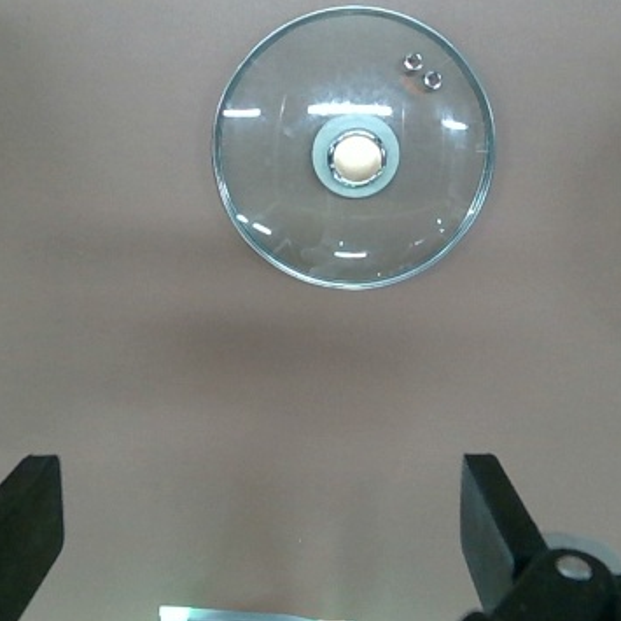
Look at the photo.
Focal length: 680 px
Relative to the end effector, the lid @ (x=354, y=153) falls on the right.
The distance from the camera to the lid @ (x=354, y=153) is 0.56 m.
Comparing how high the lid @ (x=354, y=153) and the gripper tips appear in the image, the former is higher.
